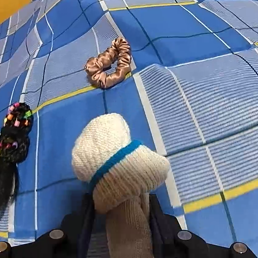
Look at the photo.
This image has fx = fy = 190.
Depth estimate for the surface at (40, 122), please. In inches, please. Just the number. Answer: 8.6
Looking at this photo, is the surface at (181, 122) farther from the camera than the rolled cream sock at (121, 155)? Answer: yes
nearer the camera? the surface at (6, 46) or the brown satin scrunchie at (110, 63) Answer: brown satin scrunchie at (110, 63)
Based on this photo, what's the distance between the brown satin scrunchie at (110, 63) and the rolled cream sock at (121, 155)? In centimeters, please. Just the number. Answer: 16.4
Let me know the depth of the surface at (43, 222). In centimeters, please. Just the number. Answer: 15.2
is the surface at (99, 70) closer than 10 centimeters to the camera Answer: no
